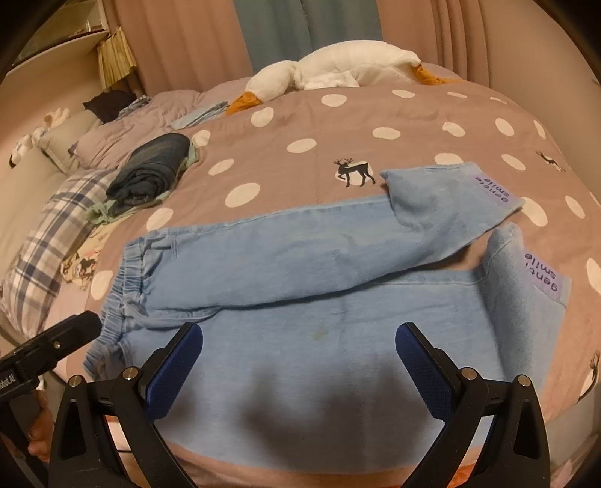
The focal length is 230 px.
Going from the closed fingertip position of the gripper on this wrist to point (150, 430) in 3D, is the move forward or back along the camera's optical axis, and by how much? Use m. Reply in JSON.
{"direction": "back", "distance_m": 0.089}

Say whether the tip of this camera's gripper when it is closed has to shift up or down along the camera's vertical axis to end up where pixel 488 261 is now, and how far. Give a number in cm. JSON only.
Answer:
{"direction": "up", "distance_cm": 3.2}

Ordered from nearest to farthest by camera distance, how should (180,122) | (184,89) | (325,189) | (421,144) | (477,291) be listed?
(477,291) → (325,189) → (421,144) → (180,122) → (184,89)

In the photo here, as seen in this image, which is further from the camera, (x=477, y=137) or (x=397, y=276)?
(x=477, y=137)

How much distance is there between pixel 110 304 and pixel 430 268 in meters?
0.400

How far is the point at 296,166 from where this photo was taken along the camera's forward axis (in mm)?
417

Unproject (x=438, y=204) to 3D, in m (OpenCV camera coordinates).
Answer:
(0.146, -0.055, 0.207)

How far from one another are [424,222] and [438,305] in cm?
8.5

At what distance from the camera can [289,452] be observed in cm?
14.1

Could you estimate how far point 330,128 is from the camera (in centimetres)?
49.2

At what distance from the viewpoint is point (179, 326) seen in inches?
9.27

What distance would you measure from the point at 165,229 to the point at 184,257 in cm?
6.5

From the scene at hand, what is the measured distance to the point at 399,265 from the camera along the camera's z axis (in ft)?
0.673

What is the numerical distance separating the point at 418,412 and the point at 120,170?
3.238ft

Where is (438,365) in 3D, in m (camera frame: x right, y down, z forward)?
(0.051, 0.040, 0.068)

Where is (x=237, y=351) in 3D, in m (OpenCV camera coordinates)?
(-0.061, 0.093, 0.211)

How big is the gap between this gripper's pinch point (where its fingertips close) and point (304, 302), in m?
0.102

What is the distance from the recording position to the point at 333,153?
1.395 feet

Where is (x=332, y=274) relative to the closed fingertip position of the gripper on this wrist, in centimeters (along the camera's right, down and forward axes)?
(3.0, -2.0, 8.7)

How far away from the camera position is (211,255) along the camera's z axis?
29.5cm

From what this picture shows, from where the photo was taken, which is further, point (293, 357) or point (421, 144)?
point (421, 144)

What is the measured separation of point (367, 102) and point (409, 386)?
59.7 centimetres

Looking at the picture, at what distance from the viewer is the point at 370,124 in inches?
18.75

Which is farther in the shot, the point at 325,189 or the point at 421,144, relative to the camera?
the point at 421,144

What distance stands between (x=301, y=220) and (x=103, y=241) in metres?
0.485

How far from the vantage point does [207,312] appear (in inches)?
9.41

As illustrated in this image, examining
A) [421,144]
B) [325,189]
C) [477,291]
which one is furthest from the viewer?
[421,144]
